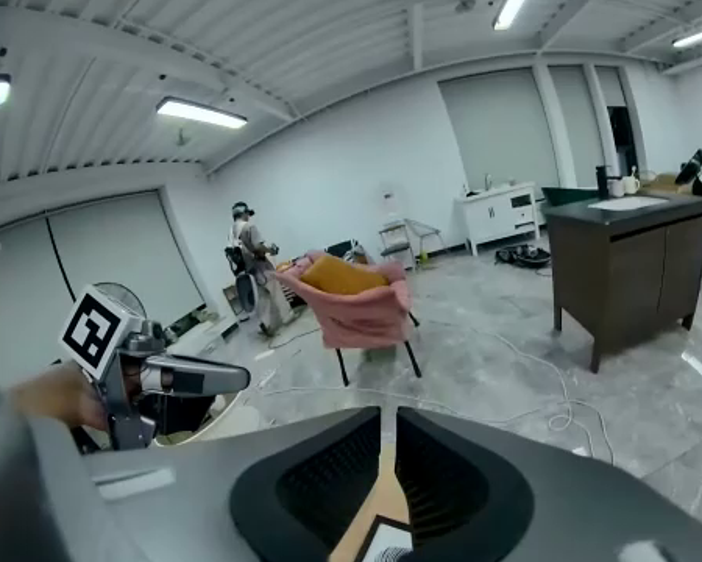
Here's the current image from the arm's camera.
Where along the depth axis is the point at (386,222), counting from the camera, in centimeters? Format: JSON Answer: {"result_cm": 345.5}
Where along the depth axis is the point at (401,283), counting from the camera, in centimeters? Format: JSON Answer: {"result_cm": 164.2}
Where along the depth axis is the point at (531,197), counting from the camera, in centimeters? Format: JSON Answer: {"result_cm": 253.0}
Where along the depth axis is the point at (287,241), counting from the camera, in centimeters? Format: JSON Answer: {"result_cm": 415.2}
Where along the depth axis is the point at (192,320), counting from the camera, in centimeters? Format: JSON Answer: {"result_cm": 358.1}
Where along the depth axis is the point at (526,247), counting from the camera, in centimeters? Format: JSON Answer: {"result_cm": 211.2}
